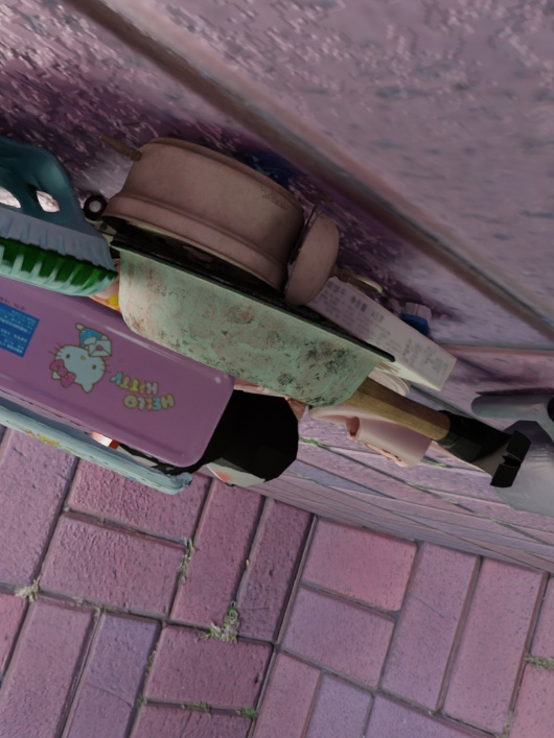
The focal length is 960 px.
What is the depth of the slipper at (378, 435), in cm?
95.3
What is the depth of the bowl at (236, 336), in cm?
49.8
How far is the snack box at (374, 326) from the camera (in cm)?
57.8
